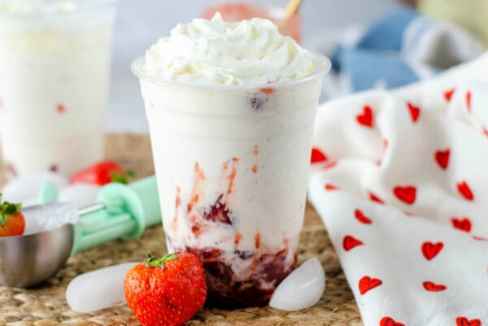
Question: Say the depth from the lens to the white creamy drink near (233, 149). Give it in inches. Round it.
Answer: 19

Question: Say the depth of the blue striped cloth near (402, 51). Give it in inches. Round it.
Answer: 36

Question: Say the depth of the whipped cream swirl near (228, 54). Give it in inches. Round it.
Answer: 19

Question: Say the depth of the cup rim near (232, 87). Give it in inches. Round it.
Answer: 19

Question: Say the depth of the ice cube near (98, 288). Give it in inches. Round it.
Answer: 21

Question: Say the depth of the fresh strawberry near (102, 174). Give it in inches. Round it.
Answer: 26

